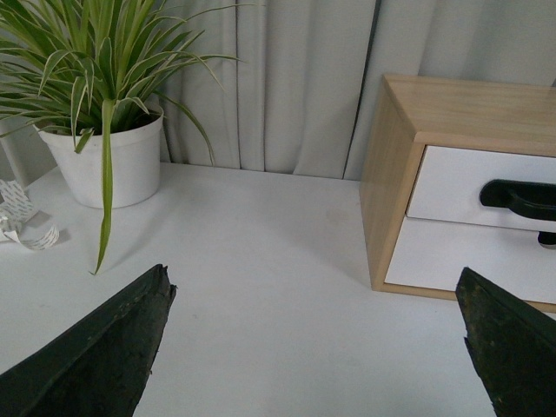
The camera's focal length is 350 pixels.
nearer item, the spot at <529, 312> vs the spot at <349, 311>: spot at <529, 312>
the spot at <439, 274> camera distance (centimeters): 40.4
the spot at <529, 312> / the spot at <439, 274> distance (centimeters): 35.6
closer to camera (the spot at <240, 277> vs the spot at <197, 56>): spot at <240, 277>
distance from the spot at <197, 56> to the spot at <333, 326> (centimeters): 44.1
